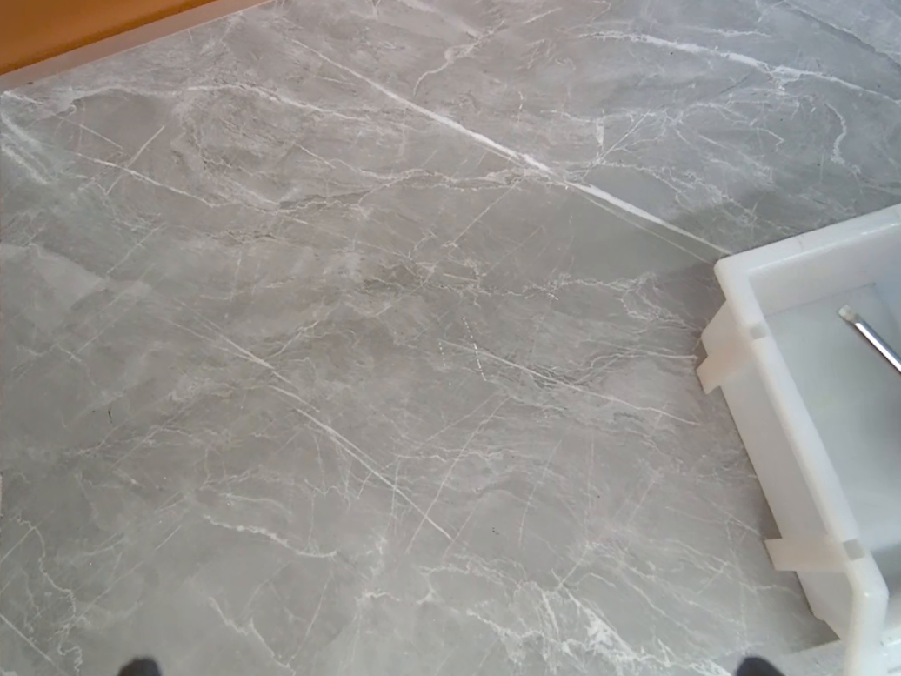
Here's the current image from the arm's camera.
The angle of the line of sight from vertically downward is 22 deg.
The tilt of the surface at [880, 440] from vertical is 88 deg.
